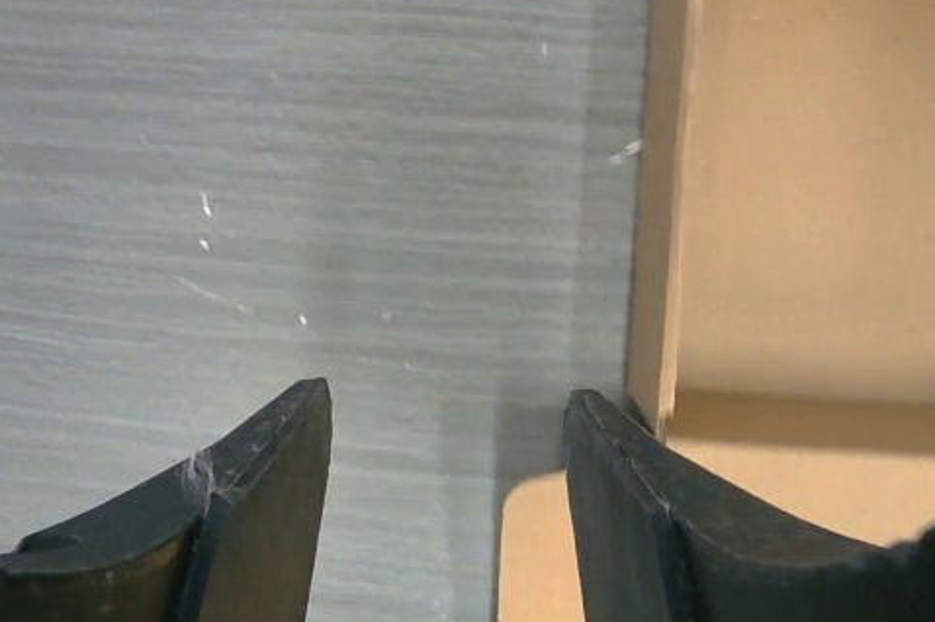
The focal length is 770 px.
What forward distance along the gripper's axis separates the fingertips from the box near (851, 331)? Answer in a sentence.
That'd be 112 millimeters.
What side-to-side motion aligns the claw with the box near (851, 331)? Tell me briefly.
Just about 169 millimeters to the right.
